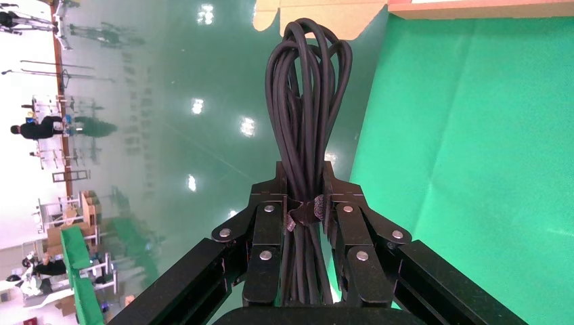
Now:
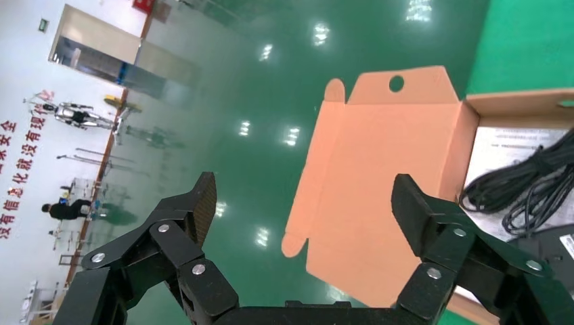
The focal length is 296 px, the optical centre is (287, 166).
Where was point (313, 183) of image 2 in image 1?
out of view
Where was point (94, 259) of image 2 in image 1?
on the gripper
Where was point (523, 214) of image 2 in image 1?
out of view
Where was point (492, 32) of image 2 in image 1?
out of view
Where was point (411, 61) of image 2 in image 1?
out of view
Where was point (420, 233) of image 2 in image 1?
on the gripper
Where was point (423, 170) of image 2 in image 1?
out of view
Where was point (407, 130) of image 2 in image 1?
out of view
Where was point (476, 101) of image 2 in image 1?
out of view
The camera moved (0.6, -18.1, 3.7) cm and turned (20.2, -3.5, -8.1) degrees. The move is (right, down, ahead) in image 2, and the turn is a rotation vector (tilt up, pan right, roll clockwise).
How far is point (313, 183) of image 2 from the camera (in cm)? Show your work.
Same point in image 1: out of view, so can't triangulate
Estimated depth ≈ 48.6 cm
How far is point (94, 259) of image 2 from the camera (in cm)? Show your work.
Same point in image 1: it moves with the camera, so can't triangulate
Estimated depth ≈ 9.5 cm
